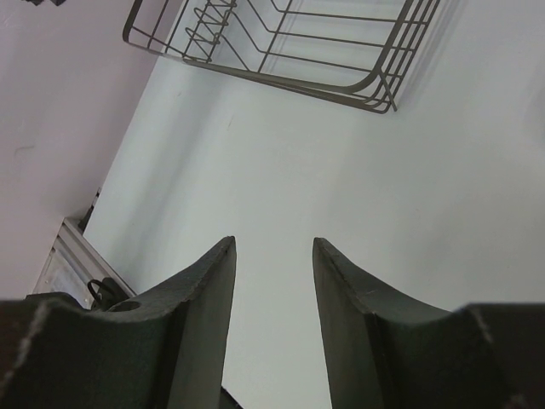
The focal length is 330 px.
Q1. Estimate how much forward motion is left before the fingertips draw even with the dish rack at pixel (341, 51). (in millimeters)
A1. Looks like 325 mm.

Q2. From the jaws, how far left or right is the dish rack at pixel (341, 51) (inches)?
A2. 3 in to the right, approximately.

